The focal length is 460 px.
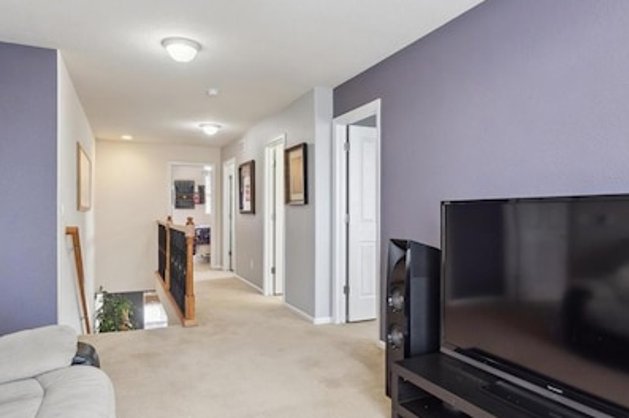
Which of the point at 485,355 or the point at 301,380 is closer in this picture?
the point at 485,355

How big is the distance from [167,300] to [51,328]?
402cm

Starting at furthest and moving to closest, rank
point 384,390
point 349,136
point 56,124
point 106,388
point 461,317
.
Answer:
point 349,136 → point 56,124 → point 384,390 → point 461,317 → point 106,388

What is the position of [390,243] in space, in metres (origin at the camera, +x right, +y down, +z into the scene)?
(0.46, 0.20, 2.73)

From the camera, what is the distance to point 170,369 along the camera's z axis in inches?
130

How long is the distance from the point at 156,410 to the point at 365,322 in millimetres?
2490

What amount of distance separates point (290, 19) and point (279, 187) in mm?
3480

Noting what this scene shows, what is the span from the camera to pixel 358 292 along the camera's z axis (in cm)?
464

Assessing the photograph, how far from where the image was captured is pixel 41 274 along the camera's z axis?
3.47m

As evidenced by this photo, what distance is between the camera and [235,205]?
7.94 meters

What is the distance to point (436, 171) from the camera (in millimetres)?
3077

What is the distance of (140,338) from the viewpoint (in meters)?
4.08

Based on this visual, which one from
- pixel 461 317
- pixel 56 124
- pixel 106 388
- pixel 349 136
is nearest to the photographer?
pixel 106 388

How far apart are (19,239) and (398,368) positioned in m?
2.87

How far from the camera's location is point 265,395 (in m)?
2.83

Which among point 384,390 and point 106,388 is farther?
point 384,390

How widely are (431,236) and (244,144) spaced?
15.5 feet

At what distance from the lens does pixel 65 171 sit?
3986 millimetres

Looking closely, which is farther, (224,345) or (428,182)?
(224,345)

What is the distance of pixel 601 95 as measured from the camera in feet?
6.47

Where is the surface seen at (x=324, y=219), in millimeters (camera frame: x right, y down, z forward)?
(105, 105, 4651)

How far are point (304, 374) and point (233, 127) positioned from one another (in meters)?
4.51

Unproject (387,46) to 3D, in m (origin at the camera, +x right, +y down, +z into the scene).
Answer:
(0.55, -1.22, 3.42)
